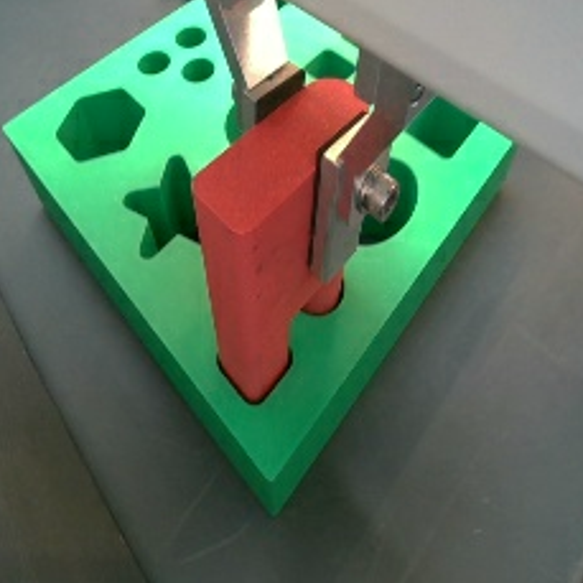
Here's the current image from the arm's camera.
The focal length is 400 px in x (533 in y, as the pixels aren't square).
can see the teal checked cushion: no
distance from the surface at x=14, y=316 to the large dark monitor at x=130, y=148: not in frame
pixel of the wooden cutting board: not in this picture
